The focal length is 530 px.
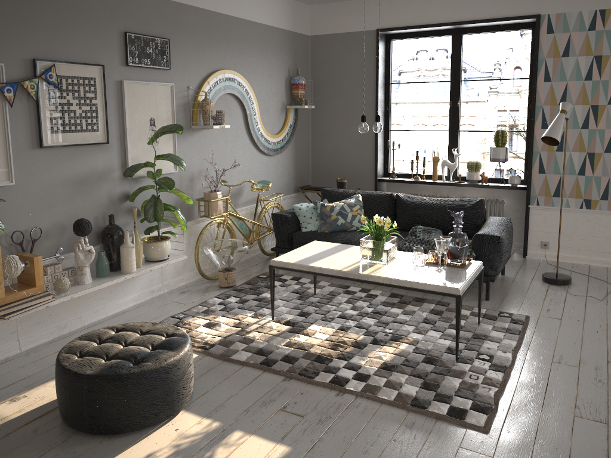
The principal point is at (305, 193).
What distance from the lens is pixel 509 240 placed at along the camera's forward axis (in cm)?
488

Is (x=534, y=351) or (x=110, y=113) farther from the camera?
(x=110, y=113)

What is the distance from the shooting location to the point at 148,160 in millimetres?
4556

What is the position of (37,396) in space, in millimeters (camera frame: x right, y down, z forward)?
(-1555, 1185, 3067)

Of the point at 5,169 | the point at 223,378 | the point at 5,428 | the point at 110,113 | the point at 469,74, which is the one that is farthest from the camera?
the point at 469,74

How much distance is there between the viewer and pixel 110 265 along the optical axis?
4.15 meters

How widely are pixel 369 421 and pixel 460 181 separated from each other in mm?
4007

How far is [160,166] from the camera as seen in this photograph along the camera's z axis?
15.4 feet

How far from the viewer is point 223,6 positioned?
5333mm

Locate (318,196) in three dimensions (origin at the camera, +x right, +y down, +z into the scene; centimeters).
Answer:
(17, 5, 714)

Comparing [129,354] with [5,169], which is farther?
[5,169]

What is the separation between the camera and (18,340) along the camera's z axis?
12.0 ft

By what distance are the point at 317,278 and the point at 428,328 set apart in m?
1.50

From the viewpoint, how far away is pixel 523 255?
5.91 m

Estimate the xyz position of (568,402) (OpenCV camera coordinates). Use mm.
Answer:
(1479, 1176, 2965)

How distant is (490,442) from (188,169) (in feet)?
11.4

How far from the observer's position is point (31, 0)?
357 centimetres

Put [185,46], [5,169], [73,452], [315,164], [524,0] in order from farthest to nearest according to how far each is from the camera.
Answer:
[315,164]
[524,0]
[185,46]
[5,169]
[73,452]

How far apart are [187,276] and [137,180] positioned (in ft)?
3.74

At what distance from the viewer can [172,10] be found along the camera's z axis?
15.5 ft

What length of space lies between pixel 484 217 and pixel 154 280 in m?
3.18

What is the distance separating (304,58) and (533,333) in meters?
4.36

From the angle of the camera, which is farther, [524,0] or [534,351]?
[524,0]
